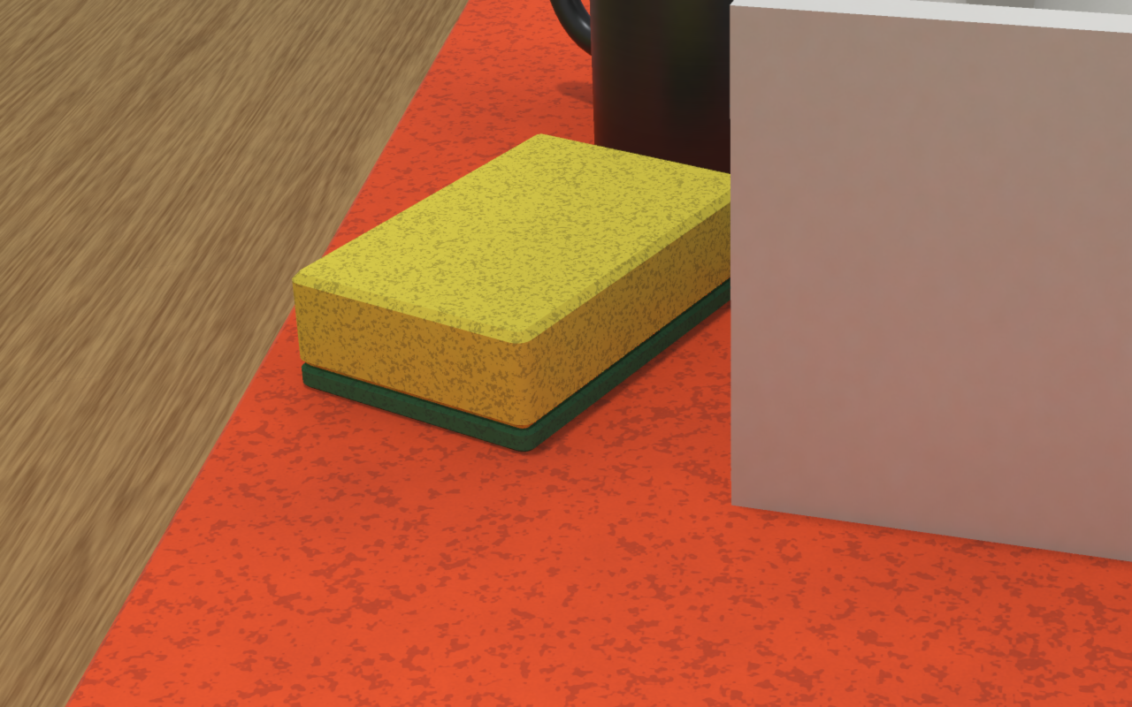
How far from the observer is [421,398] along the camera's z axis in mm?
537

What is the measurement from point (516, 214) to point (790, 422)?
0.395 ft

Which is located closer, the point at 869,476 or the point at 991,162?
the point at 991,162

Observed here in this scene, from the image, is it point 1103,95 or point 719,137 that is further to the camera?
point 719,137

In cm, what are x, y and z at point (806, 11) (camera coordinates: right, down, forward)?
(4.9, -6.9, 43.9)

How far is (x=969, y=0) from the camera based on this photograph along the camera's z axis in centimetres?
68.4

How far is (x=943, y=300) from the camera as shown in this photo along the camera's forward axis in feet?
1.502

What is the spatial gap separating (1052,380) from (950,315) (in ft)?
0.084

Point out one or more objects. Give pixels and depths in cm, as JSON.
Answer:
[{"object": "sponge", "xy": [518, 290], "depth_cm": 53.0}]

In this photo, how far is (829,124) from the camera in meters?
0.448

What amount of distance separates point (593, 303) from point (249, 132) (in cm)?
217.7

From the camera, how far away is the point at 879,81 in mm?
440

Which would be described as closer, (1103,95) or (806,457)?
(1103,95)

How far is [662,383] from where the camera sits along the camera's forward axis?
1.813 ft

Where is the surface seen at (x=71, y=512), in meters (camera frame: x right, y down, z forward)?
(-0.427, 0.137, 1.866)

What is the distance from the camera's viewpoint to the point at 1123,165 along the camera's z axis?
0.432m

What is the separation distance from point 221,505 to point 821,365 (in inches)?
5.69

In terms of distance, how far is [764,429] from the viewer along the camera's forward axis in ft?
1.596
